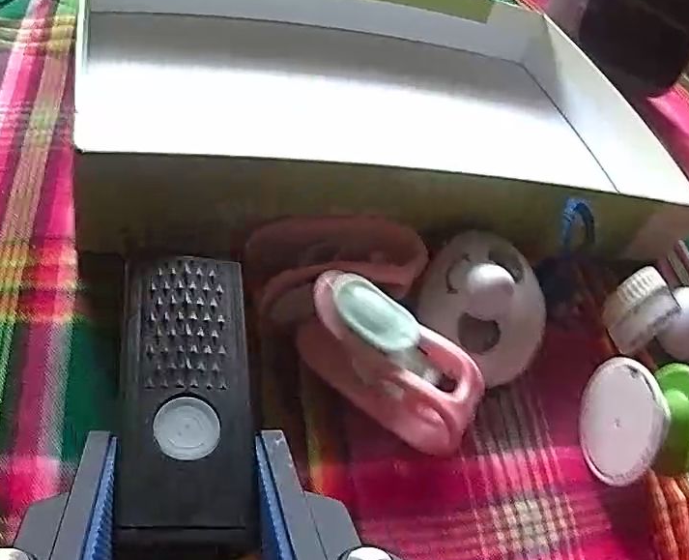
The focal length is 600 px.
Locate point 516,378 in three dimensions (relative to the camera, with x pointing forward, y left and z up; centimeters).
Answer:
(17.3, -5.3, -2.8)

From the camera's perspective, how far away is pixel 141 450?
4.04 inches

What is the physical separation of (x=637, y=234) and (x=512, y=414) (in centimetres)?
10.4

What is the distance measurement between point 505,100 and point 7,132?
0.227 meters

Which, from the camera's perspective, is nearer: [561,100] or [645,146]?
[645,146]

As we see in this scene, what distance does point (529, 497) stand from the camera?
0.148 meters

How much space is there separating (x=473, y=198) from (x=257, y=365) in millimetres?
80

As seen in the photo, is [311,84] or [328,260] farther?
[311,84]

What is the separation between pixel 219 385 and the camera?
0.114 meters

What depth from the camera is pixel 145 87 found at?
0.200 metres

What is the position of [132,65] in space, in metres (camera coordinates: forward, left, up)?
(0.208, 0.077, 0.084)

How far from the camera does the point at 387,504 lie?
13.4 cm

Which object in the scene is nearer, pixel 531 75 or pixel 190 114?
pixel 190 114

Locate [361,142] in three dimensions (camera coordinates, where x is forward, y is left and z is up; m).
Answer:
(0.218, -0.008, 0.050)

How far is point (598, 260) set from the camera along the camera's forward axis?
0.225 metres

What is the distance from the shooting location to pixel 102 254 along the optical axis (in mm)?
150

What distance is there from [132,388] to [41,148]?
103mm

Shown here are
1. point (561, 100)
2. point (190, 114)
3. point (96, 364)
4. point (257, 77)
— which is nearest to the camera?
point (96, 364)

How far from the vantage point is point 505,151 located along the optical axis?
251mm

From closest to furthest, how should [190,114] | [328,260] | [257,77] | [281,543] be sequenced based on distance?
[281,543]
[328,260]
[190,114]
[257,77]

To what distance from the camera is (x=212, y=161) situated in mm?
135

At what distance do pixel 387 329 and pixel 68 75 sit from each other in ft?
0.508
